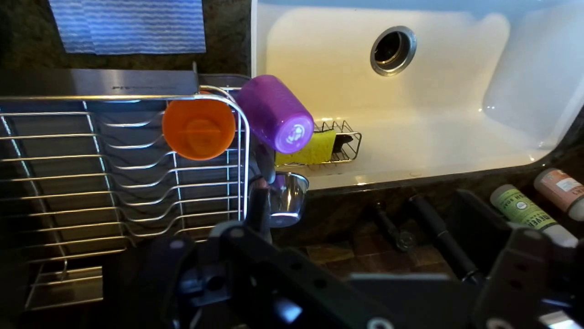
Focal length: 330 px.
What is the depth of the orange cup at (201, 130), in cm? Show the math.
Physical span ≈ 7.8 cm
Opposite edges: (162, 130), (235, 130)
Apparent span = 235 − 162 = 73 px
Depth = focal length × physical span / apparent span = 330 × 7.8 / 73 = 35.3 cm
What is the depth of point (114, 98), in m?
0.323
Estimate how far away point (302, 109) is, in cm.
37.7
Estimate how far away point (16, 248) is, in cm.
47.2
